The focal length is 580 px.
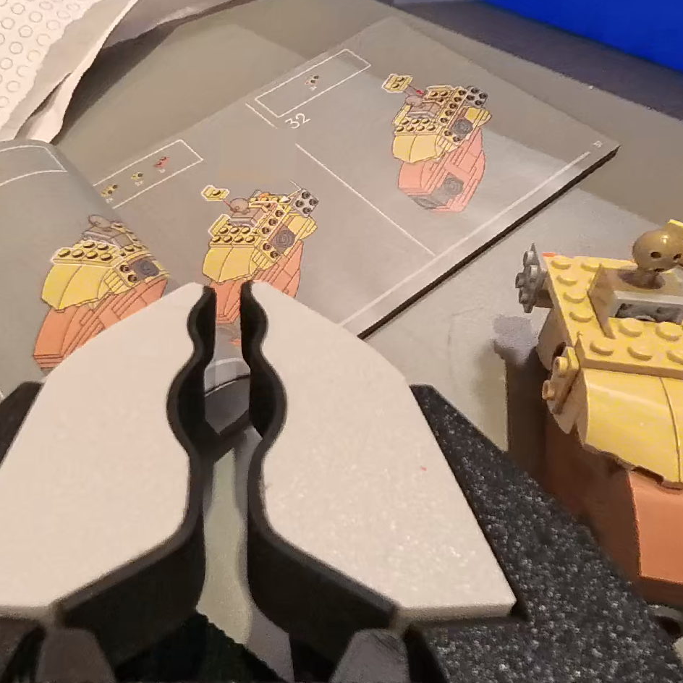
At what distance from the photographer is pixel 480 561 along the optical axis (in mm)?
72

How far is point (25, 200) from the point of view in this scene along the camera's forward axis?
0.173 metres

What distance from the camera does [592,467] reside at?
157mm

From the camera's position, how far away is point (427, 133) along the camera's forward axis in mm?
255

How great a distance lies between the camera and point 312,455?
82mm

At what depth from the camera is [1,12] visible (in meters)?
0.237

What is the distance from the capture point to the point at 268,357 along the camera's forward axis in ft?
0.326

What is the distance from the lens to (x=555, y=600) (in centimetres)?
7.0
